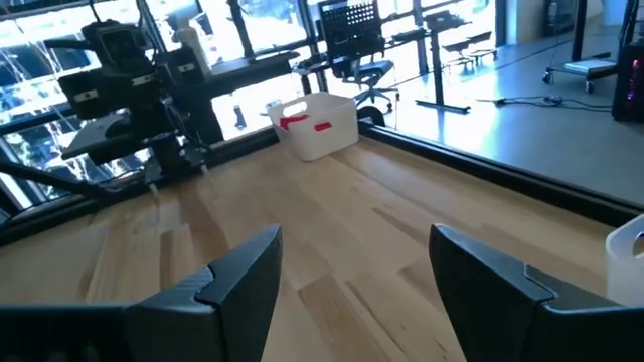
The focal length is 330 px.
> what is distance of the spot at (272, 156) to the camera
0.706 meters
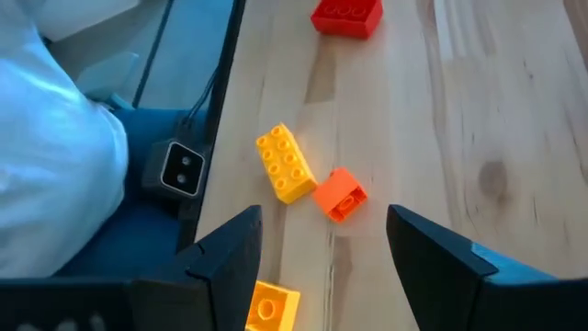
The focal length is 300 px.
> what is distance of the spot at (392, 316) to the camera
0.195 meters
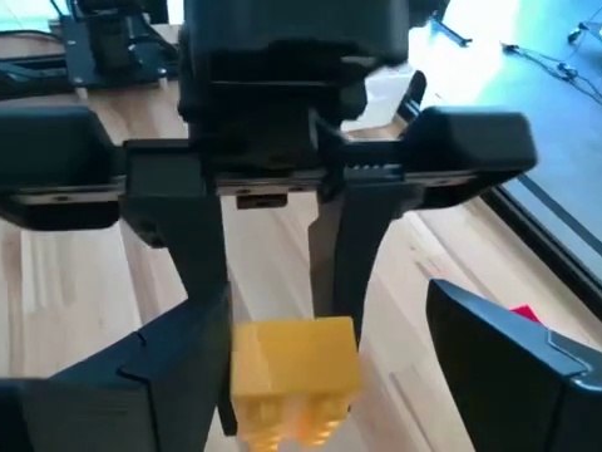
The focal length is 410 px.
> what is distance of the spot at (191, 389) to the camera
0.076 meters
